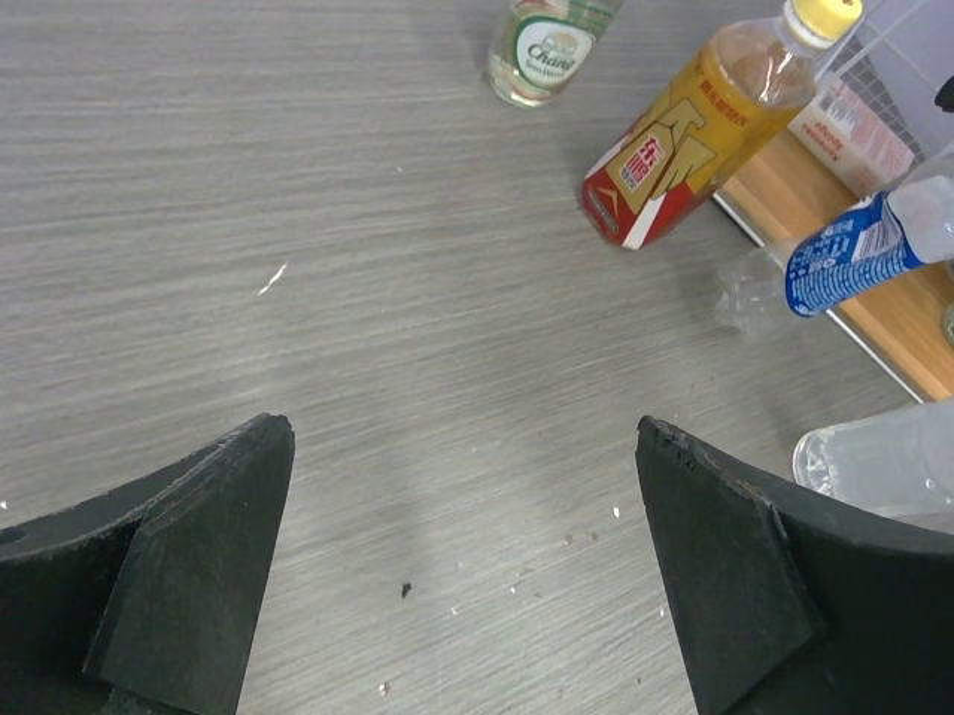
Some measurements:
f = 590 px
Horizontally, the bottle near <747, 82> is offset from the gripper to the right.
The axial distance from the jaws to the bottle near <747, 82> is 21.3 cm.
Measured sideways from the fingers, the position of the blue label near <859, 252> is 21.8 cm right.
